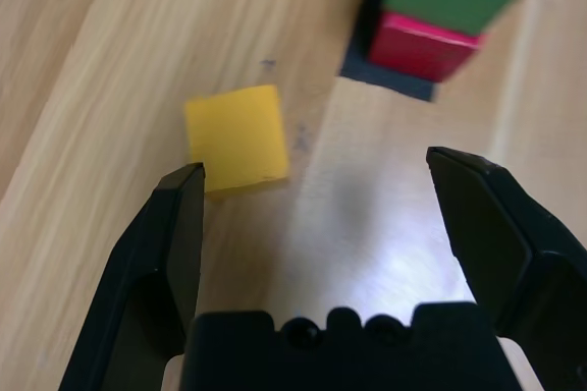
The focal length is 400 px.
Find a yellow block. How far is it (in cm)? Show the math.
Position in the image: (235, 136)
Opposite edges: (228, 92), (248, 187)
Span in pixels = sqrt((248 - 228)^2 + (187 - 92)^2) = 97 px
Real span ≈ 3.9 cm
Distance = focal length * real span / span in pixels = 400 * 3.9 / 97 = 16.1 cm
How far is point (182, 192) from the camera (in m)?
0.098
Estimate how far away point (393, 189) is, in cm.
18.9
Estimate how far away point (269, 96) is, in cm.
16.0
